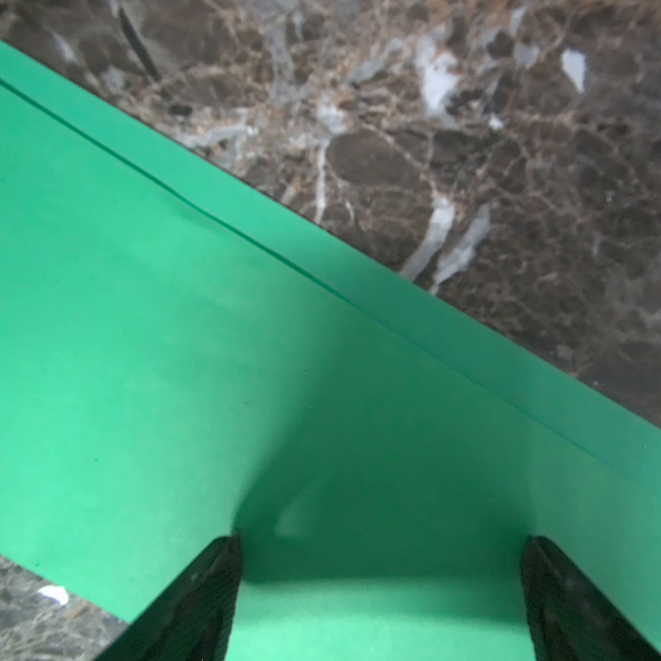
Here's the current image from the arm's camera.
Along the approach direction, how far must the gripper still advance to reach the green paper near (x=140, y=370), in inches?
0.8 inches
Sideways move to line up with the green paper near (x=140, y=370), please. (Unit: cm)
Left by 6.1 centimeters
